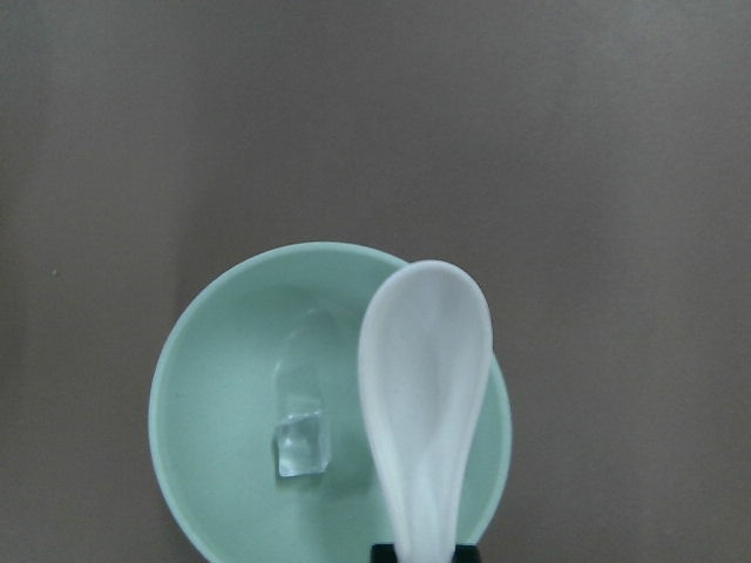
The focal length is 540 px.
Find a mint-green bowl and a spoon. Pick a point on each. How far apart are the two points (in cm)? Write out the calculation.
Mint-green bowl: at (217, 399), depth ~ 23.0 cm
Spoon: at (423, 386), depth ~ 15.8 cm
Difference in the image plane ~ 8.3 cm
Depth difference = 23.0 - 15.8 = 7.2 cm
Straight-line distance = sqrt(difference in the image plane**2 + depth difference**2) = sqrt(8.3**2 + 7.2**2) = 11.0 cm
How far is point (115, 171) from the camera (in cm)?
27.2
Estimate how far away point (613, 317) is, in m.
0.239
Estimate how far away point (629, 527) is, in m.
0.235
